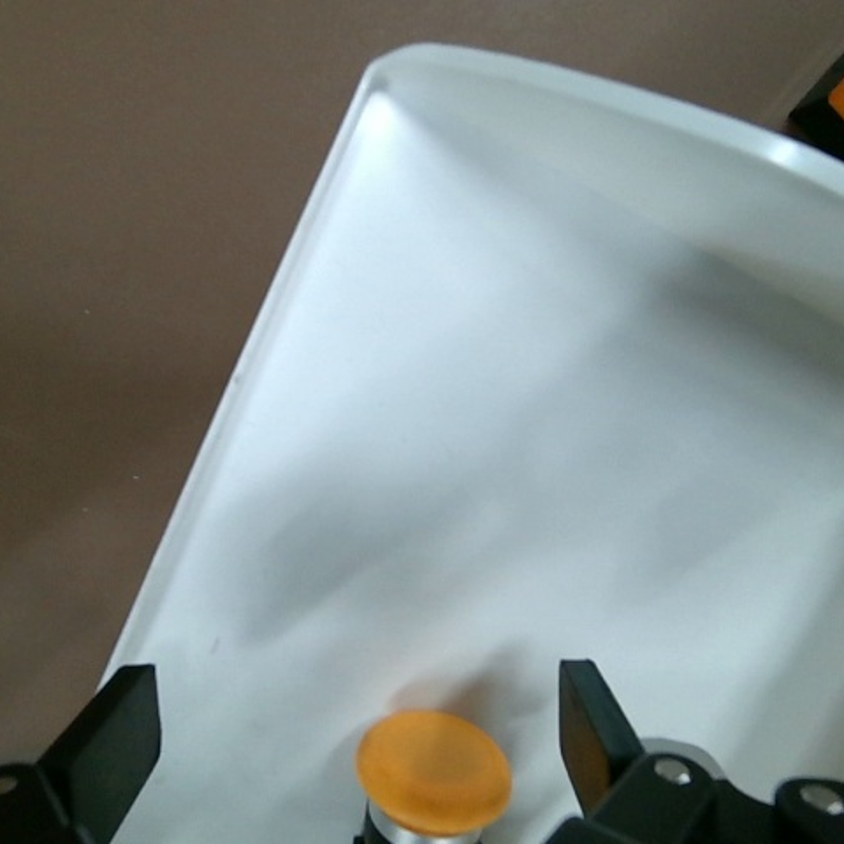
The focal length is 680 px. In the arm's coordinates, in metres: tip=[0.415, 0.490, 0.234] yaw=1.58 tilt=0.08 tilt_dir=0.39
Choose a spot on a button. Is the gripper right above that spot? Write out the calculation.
Button: at (431, 772)
Spot straight below the gripper: (360, 632)
Error right in the picture ≈ 0.017 m
Error up in the picture ≈ -0.023 m
Picture right, in the arm's axes = (cos(yaw), sin(yaw)) = (cos(1.58), sin(1.58)) = (-0.009, 1.000)
Picture up, in the arm's axes = (-sin(yaw), cos(yaw)) = (-1.000, -0.009)
Move = error right × picture right + error up × picture up = 0.017 × (-0.009, 1.000) + (-0.023) × (-1.000, -0.009) = (0.023, 0.017) m
New position = tip + move = (0.415, 0.490) + (0.023, 0.017) = (0.438, 0.507) m
Distance to move = √(0.023² + 0.017²) = 0.029 m
Lined up (within 0.02 m)? 0.029 ≥ 0.02, so no
